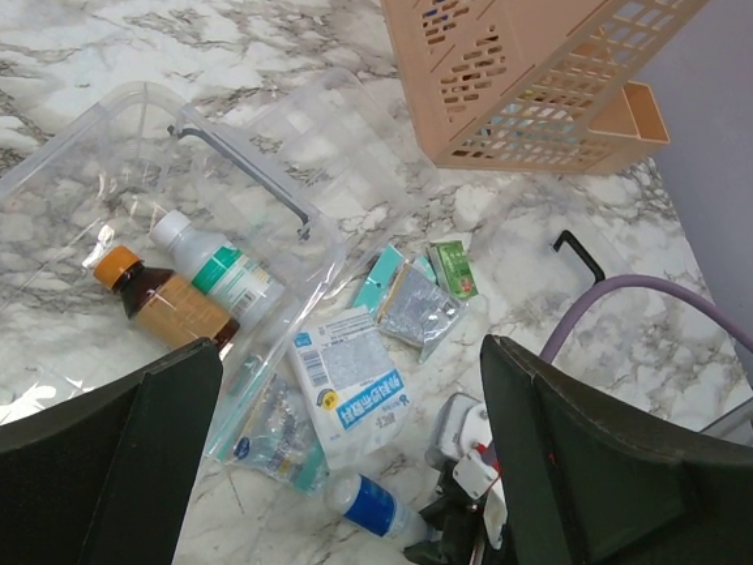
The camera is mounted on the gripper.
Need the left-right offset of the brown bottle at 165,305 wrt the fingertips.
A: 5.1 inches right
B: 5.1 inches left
B
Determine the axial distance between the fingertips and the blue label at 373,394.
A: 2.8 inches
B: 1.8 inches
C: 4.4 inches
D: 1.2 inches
C
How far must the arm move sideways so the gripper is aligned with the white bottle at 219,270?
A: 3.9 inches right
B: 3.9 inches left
B
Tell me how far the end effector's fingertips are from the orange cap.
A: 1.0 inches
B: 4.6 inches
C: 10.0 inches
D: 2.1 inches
C
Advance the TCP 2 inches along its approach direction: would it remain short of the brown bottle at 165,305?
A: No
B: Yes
B
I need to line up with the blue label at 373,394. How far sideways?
0.3 inches right.
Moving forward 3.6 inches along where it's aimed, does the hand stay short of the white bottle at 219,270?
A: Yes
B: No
A
